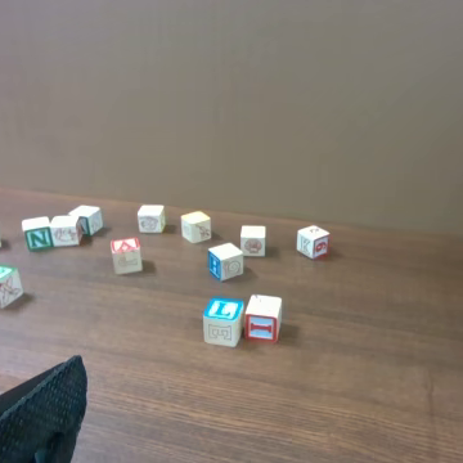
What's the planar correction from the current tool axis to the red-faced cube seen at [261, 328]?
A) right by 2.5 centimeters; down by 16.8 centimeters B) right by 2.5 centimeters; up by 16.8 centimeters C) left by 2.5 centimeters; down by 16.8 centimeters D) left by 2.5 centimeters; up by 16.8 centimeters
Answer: C) left by 2.5 centimeters; down by 16.8 centimeters
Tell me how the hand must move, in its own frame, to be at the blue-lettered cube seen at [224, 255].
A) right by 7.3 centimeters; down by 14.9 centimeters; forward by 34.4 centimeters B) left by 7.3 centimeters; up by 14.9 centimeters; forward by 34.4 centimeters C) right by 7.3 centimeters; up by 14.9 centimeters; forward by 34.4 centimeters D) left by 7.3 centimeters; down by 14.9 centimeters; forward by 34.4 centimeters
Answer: D) left by 7.3 centimeters; down by 14.9 centimeters; forward by 34.4 centimeters
